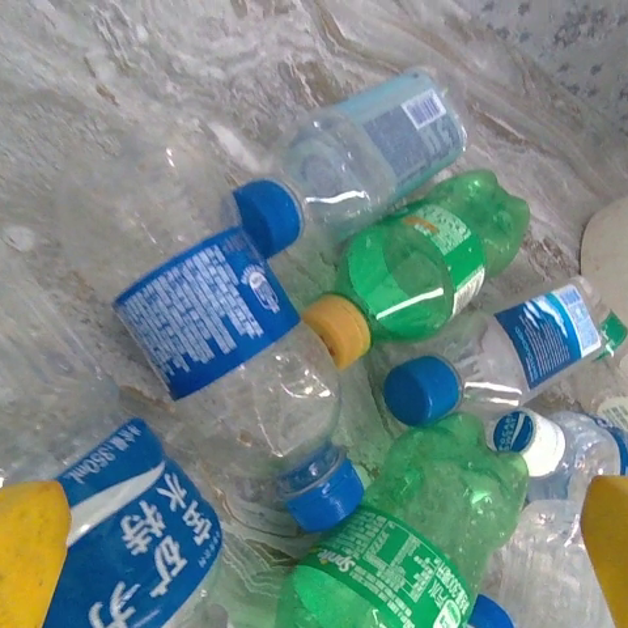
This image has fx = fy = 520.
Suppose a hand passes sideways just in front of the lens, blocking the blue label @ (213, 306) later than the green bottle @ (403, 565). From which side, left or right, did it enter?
Right.
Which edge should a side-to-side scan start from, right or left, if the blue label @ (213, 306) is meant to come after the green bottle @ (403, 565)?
Right.
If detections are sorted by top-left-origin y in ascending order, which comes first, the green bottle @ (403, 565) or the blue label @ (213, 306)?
The blue label.
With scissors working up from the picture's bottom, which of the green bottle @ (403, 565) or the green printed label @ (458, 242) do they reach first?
The green bottle.
